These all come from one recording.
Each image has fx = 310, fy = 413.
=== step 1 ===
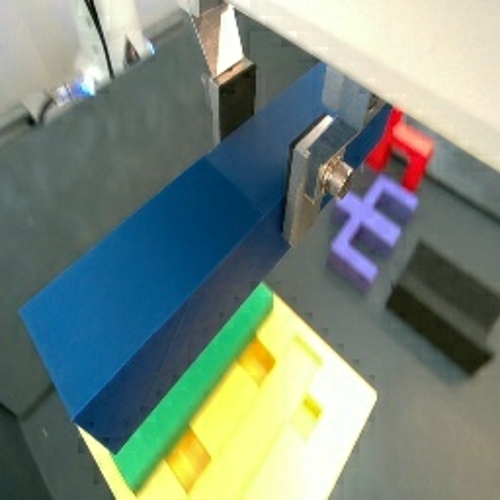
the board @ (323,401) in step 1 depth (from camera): 32.0 cm
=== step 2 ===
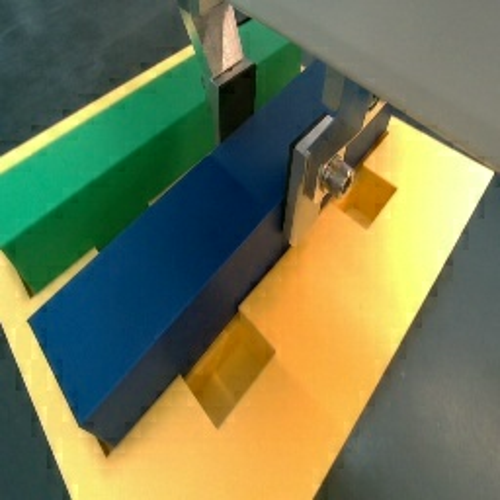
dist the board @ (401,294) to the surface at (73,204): 15.1 cm
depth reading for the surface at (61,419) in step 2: 11.6 cm
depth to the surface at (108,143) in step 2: 15.4 cm
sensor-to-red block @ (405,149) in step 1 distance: 49.7 cm
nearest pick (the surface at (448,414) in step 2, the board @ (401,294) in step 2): the board @ (401,294) in step 2
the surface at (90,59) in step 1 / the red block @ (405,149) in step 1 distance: 55.4 cm
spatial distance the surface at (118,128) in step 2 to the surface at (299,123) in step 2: 9.4 cm
